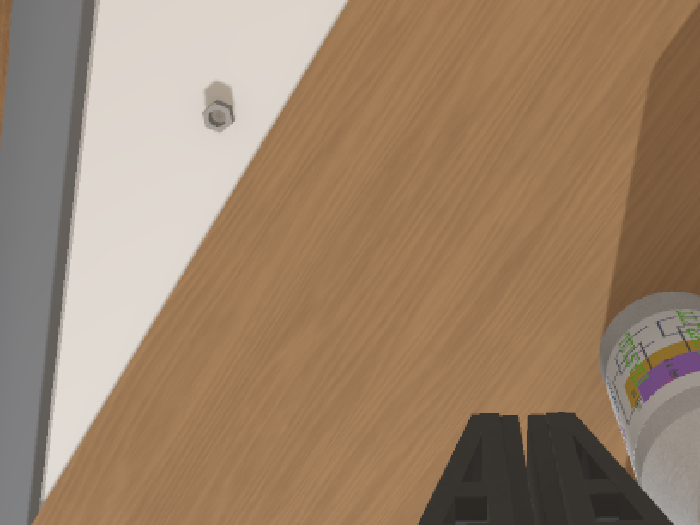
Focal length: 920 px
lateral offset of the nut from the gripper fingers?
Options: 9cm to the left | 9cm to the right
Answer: 9cm to the left
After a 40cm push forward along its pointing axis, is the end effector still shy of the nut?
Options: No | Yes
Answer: No
